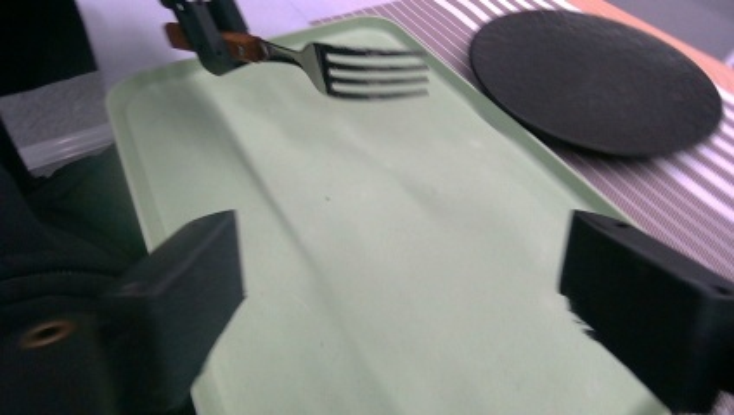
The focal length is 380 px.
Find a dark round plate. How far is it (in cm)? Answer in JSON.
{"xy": [599, 89], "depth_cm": 32.5}
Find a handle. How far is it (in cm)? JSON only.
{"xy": [246, 51], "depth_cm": 21.6}
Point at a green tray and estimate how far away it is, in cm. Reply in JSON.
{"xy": [404, 199], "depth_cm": 25.5}
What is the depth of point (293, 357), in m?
0.192
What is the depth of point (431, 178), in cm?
26.7
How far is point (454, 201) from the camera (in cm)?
25.6
